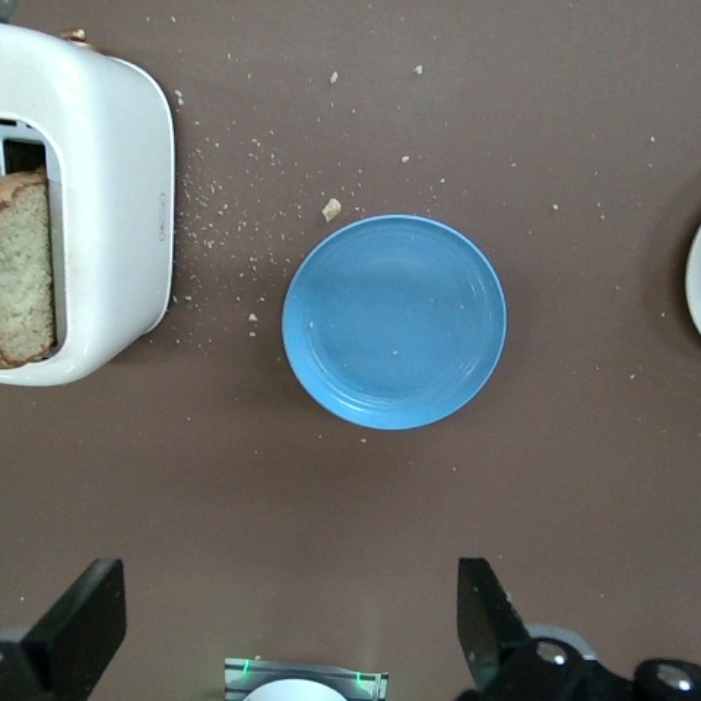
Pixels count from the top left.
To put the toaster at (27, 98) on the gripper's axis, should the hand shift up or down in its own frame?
up
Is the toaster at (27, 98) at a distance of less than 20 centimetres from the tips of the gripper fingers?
nope
